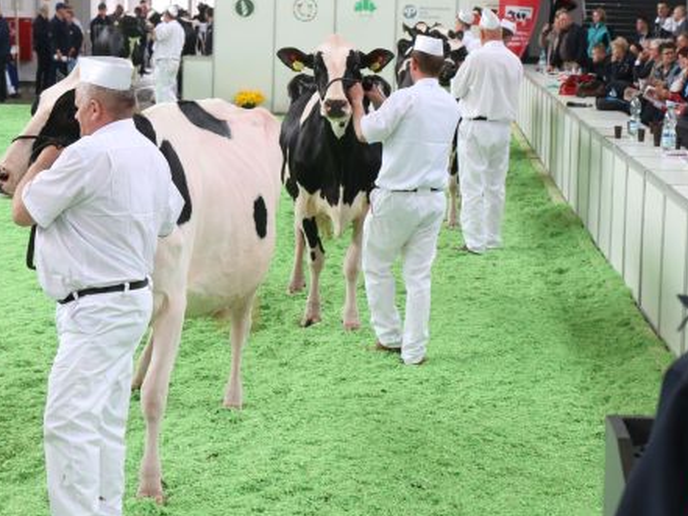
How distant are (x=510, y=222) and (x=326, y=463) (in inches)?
336

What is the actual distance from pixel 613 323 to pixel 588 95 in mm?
8532

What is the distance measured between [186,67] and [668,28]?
348 inches

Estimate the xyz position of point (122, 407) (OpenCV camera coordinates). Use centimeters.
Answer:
(-83, 56, 564)

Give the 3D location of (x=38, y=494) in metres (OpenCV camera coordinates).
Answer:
(-1.33, 1.03, 6.55)

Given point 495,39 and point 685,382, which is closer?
point 685,382

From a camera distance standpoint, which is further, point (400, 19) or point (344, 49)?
point (400, 19)

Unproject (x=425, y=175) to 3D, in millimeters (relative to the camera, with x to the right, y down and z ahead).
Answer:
(486, -495, 8915)

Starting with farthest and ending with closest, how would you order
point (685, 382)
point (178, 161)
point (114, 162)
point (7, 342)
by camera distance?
1. point (7, 342)
2. point (178, 161)
3. point (114, 162)
4. point (685, 382)

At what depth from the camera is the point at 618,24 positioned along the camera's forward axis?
35.9m

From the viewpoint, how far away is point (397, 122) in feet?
29.0

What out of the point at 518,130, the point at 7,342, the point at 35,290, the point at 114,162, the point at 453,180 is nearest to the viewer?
the point at 114,162

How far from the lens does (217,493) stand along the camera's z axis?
261 inches

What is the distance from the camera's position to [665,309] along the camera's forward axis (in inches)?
376

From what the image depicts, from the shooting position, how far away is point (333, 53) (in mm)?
9839

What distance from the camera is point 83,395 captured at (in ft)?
17.5

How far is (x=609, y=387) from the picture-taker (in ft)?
28.6

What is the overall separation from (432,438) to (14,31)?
2595 cm

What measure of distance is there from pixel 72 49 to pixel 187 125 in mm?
22942

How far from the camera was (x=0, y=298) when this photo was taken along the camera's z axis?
36.6 ft

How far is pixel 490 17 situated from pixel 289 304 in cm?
396

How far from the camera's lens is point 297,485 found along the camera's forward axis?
6.79 meters

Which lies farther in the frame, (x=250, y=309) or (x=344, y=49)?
(x=344, y=49)
